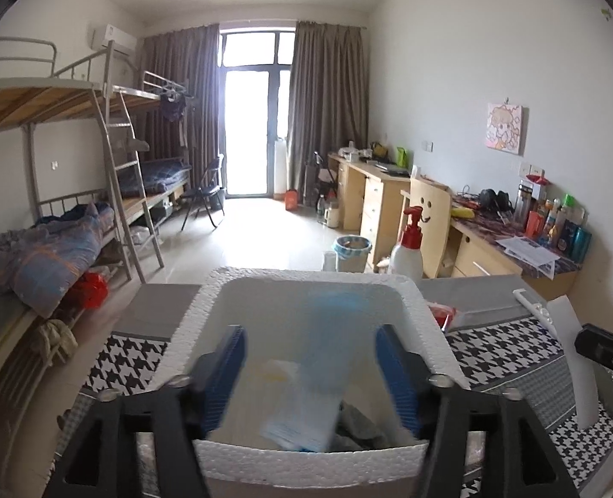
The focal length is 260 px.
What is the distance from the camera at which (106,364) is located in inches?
10.74

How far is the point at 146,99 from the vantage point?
1867 mm

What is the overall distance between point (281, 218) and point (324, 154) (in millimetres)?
1192

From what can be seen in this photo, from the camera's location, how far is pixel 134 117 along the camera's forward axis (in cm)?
283.9

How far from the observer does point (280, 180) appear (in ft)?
12.443

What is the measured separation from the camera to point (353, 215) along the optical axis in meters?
2.681

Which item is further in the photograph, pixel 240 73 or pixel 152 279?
pixel 240 73

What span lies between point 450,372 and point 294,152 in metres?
3.655

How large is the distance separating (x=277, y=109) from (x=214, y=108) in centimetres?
89.4

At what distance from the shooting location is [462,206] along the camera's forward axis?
3.773 feet

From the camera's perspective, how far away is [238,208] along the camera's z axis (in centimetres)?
343.6

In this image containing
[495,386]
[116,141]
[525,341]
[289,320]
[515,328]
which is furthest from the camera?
[116,141]

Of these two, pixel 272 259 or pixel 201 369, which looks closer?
pixel 201 369

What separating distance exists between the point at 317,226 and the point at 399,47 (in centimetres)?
234.0

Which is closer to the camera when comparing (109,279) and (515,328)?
(515,328)

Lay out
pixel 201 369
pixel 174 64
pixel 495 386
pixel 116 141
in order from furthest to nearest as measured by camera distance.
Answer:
pixel 174 64, pixel 116 141, pixel 495 386, pixel 201 369

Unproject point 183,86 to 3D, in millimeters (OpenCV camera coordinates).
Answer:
(-1685, -2250, 2811)

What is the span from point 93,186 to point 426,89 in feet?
11.925

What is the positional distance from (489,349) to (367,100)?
12.366 ft

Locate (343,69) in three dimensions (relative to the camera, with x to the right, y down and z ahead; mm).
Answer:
(512, -2549, 3071)

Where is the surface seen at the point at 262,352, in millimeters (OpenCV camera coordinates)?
(-41, 95, 228)

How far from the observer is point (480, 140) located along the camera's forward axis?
135.0 centimetres

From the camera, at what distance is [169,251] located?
2220 millimetres
